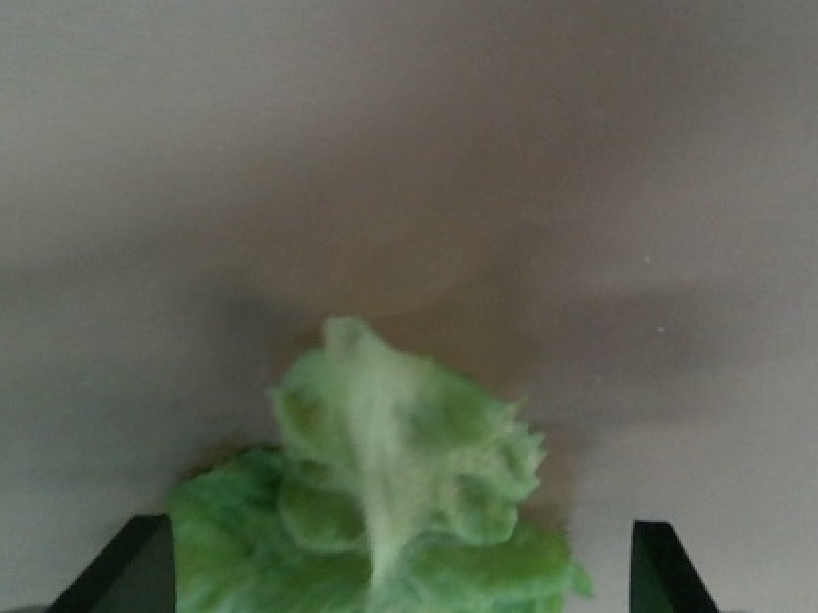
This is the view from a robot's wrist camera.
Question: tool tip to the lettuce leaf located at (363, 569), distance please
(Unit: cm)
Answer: 3.6

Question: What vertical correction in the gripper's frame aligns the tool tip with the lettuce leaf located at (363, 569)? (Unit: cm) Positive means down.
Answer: 2.1

